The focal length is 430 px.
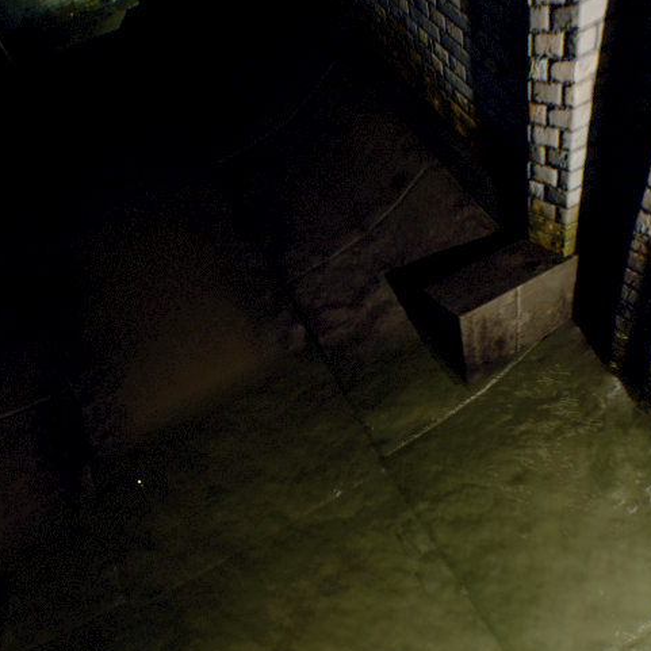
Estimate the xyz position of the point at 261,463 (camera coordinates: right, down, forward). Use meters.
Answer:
(-0.41, 0.88, 2.71)

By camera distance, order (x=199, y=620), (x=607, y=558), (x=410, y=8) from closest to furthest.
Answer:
(x=607, y=558), (x=199, y=620), (x=410, y=8)

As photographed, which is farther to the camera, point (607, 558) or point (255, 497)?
point (255, 497)

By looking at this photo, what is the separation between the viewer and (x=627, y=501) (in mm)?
1929

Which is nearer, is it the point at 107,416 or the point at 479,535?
the point at 479,535

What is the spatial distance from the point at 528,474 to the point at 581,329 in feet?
2.84

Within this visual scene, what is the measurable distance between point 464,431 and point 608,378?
78 centimetres

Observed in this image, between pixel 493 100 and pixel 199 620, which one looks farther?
pixel 493 100

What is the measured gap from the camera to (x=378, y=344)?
113 inches

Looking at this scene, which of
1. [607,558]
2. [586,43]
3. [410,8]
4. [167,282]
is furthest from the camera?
[167,282]

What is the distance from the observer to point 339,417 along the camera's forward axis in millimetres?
2807

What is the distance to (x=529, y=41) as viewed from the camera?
6.24 ft

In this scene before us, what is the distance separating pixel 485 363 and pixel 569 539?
0.92 m

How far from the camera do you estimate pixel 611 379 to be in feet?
7.28

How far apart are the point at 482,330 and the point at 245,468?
1647 mm

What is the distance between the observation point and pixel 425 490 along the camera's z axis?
2.33 meters

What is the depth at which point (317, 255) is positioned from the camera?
325cm

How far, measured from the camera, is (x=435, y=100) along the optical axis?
121 inches

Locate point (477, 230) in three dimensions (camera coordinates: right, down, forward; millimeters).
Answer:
(990, -615, 2881)

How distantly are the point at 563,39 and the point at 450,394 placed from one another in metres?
1.80

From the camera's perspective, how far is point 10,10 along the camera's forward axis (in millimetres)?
11490

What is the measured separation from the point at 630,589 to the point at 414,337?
5.33 feet

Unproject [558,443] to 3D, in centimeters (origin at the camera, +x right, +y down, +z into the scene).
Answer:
(120, 61, 223)
